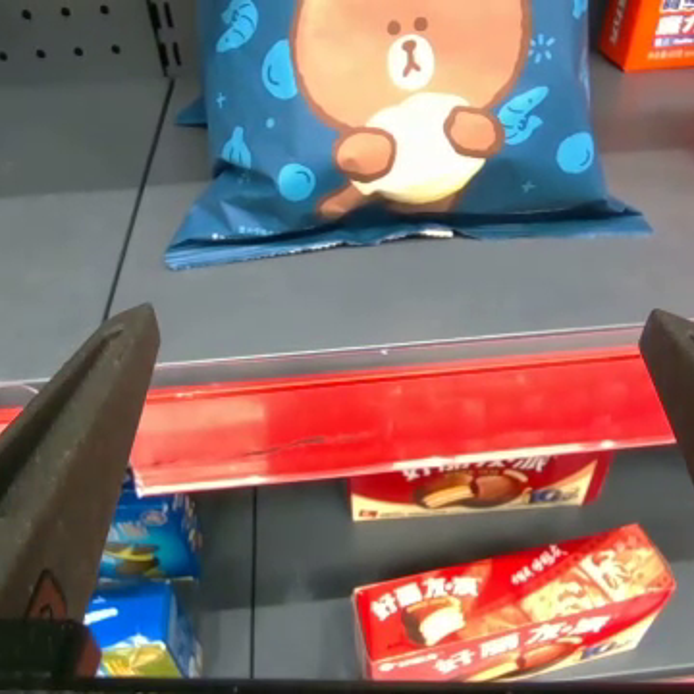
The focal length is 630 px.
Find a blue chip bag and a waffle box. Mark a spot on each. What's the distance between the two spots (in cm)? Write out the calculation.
Blue chip bag: pixel (398, 106), depth ≈ 26.1 cm
Waffle box: pixel (513, 615), depth ≈ 48.4 cm
Offset in the image plane ≈ 32.4 cm
Depth offset = 48.4 − 26.1 = 22.3 cm
Straight-line distance = √(offset in the image plane² + depth offset²) = √(32.4² + 22.3²) = 39.3 cm
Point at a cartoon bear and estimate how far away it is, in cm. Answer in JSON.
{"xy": [407, 64], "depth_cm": 25.7}
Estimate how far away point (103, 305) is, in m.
0.260
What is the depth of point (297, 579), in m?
0.623
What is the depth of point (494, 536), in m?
0.650
